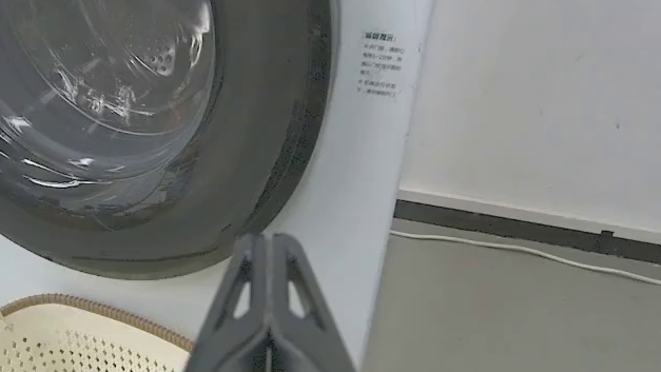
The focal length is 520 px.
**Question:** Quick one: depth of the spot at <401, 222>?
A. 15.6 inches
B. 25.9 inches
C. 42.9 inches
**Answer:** C. 42.9 inches

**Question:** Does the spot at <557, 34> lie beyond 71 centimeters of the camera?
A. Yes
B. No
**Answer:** A. Yes

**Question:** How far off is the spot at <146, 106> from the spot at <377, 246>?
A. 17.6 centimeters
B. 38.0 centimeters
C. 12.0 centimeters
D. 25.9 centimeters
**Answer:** D. 25.9 centimeters

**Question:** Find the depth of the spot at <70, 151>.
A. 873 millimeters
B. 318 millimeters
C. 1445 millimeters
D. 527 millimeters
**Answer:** D. 527 millimeters

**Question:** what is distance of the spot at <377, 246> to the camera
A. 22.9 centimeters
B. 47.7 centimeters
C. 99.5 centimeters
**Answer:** B. 47.7 centimeters

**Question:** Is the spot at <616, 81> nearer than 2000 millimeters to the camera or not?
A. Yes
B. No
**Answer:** A. Yes

